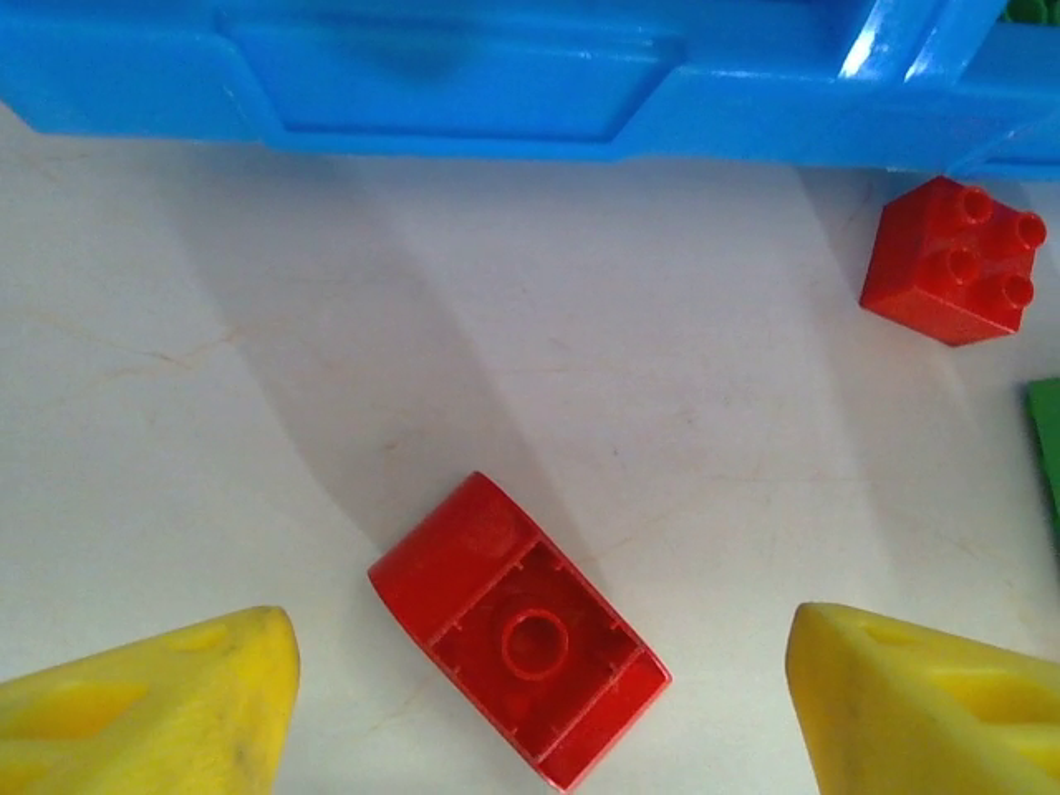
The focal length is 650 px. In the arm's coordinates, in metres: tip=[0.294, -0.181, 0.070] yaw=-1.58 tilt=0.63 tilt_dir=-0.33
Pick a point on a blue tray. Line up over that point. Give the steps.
Blue tray: pixel (896, 83)
Where the gripper would land: (502, 601)
Offset right in the picture ≈ 0.065 m
Offset up in the picture ≈ 0.093 m
Picture right, in the arm's axes = (cos(yaw), sin(yaw)) = (cos(-1.58), sin(-1.58)) = (-0.009, -1.000)
Picture up, in the arm's axes = (-sin(yaw), cos(yaw)) = (1.000, -0.009)
Move = offset right × picture right + offset up × picture up = 0.065 × (-0.009, -1.000) + 0.093 × (1.000, -0.009) = (0.092, -0.066) m
Goal = tip + move = (0.294, -0.181) + (0.092, -0.066) = (0.386, -0.247) m
Length of the move = √(0.092² + (-0.066)²) = 0.113 m
Already lined up (within 0.02 m)? 0.113 ≥ 0.02, so no
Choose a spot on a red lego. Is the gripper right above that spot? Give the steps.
Red lego: pixel (476, 583)
Where the gripper would land: (502, 601)
Offset right in the picture ≈ -0.005 m
Offset up in the picture ≈ 0.003 m
Picture right, in the arm's axes = (cos(yaw), sin(yaw)) = (cos(-1.58), sin(-1.58)) = (-0.009, -1.000)
Picture up, in the arm's axes = (-sin(yaw), cos(yaw)) = (1.000, -0.009)
Move = offset right × picture right + offset up × picture up = -0.005 × (-0.009, -1.000) + 0.003 × (1.000, -0.009) = (0.003, 0.005) m
Goal = tip + move = (0.294, -0.181) + (0.003, 0.005) = (0.297, -0.176) m
Length of the move = √(0.003² + 0.005²) = 0.006 m
Lined up (within 0.02 m)? 0.006 < 0.02, so yes
